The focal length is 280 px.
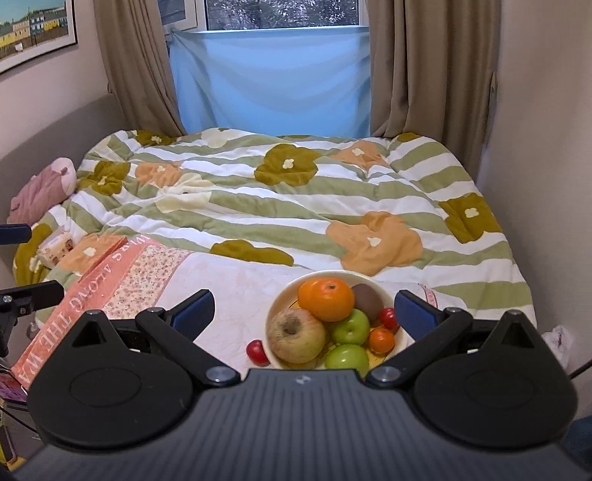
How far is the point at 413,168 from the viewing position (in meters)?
1.041

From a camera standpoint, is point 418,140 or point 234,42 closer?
point 418,140

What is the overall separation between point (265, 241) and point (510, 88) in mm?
1207

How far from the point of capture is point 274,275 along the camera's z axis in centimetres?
48.8

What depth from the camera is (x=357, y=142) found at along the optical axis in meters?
1.223

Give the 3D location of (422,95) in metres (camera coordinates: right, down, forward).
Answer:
(0.549, -0.625, 1.013)

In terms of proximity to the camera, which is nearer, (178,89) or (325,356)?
(325,356)

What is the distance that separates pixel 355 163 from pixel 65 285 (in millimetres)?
1161

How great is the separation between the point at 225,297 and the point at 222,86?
1.410 meters

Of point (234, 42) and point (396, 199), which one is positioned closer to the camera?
point (396, 199)

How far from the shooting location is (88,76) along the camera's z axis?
1098 millimetres

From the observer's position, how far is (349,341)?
0.342m

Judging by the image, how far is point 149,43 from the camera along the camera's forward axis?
1.101 m

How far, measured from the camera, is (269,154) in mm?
1122

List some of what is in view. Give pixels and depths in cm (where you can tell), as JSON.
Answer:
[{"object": "small orange fruit", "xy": [381, 340], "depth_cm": 34.4}, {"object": "pink plush toy", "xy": [41, 190]}, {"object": "pale cloth", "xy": [230, 291], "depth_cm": 46.2}, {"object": "quilt", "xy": [297, 204], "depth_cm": 91.8}, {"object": "blue sheet", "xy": [271, 76], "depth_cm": 134.2}, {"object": "blotchy apple", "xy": [295, 335], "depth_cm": 33.0}]

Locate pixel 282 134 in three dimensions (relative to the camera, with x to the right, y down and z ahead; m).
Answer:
(-0.077, -0.608, 1.534)

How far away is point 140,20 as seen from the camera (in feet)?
3.236

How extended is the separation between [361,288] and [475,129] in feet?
4.038
